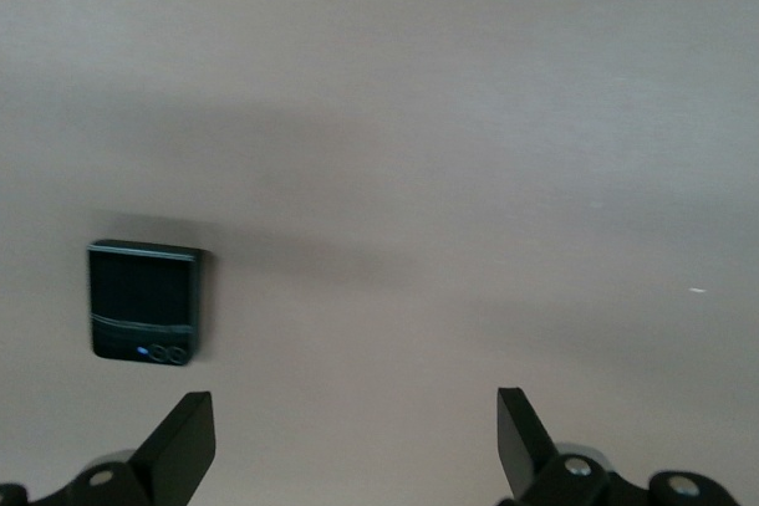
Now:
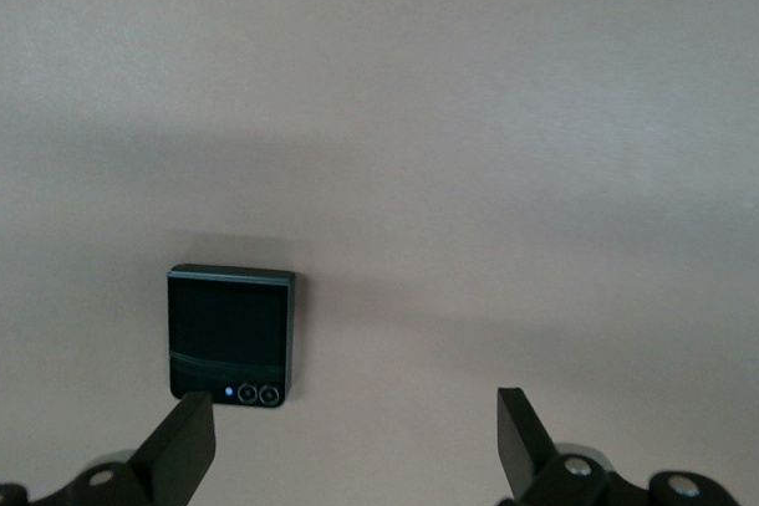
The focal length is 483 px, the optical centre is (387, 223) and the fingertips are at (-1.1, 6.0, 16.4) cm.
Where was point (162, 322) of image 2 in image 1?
[82, 285]
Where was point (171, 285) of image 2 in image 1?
[91, 257]
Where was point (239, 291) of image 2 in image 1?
[150, 265]
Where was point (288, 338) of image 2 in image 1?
[192, 307]
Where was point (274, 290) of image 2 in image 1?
[181, 264]
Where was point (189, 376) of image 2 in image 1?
[109, 336]
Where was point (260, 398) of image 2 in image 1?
[169, 357]
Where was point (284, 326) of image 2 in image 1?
[188, 296]
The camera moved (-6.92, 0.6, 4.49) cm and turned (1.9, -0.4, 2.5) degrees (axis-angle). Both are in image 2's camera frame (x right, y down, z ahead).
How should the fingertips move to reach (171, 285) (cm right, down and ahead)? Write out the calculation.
Match in image 1: (91, 257)
Lens distortion: small
Corrected for the turn = (91, 257) rotated by (-1.9, 0.4, -2.5) degrees = (97, 286)
Shift in x = 97 - 171 = -74 px
Pixels from centre = 97 - 387 = -290 px
Depth = (focal length * move right - pixels from centre * move ahead) / shift = (483 * (-6.92) - (-290) * 4.49) / (-74) = (-3342.36 - (-1302.1)) / (-74) = -2040.26 / (-74) = 27.6 cm
Right of the camera: about -12.5 cm
Down from the camera: about 3.6 cm
Offset = (right, down, depth) - fingertips = (-12.5, 3.6, 27.6) - (-1.1, 6.0, 16.4) = (-11.4, -2.4, 11.2) cm
Between the fingers? no
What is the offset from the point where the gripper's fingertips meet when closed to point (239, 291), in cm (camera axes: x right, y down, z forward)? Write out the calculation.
Match in image 1: (150, 265)
Lens distortion: small
Corrected for the turn = (150, 265) rotated by (-1.9, 0.4, -2.5) degrees = (156, 291)
Shift in x = 156 - 239 = -83 px
Pixels from centre = 156 - 387 = -231 px
Depth = (focal length * move right - pixels from centre * move ahead) / shift = (483 * (-6.92) - (-231) * 4.49) / (-83) = (-3342.36 - (-1037.19)) / (-83) = -2305.17 / (-83) = 27.8 cm
Right of the camera = (x - centre x) * depth / focal length = (239 - 387) * 27.8 / 483 = -8.5 cm
Down from the camera = (y - centre y) * depth / focal length = (291 - 223) * 27.8 / 483 = 3.9 cm
Offset = (right, down, depth) - fingertips = (-8.5, 3.9, 27.8) - (-1.1, 6.0, 16.4) = (-7.4, -2.1, 11.4) cm
Between the fingers? no
